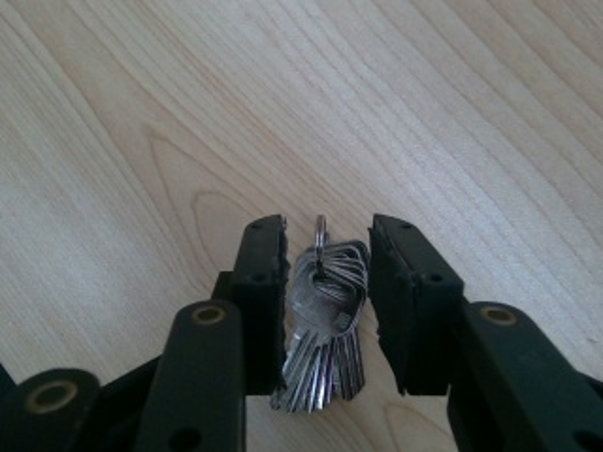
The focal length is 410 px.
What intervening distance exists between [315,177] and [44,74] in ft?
0.368

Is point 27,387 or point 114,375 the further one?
point 114,375

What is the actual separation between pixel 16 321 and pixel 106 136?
0.255 ft

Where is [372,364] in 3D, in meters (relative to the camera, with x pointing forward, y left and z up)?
(0.142, -0.024, -0.048)

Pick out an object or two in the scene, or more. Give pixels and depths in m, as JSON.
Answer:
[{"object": "wooden table", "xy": [462, 123], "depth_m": 0.142}]

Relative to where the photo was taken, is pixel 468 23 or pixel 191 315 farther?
pixel 468 23

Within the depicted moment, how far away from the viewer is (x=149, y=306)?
148 mm

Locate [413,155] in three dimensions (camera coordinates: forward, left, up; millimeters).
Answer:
(143, -39, 25)

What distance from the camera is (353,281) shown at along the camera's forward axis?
0.129 meters

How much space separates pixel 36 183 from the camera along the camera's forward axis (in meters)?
0.153

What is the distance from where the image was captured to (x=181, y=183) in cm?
14.9

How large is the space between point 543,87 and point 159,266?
149mm

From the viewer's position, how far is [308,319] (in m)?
0.131

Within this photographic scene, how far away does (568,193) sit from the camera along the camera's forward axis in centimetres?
13.9

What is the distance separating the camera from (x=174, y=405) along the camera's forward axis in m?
0.051

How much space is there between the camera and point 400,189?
14.3 cm

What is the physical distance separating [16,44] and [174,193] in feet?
0.287
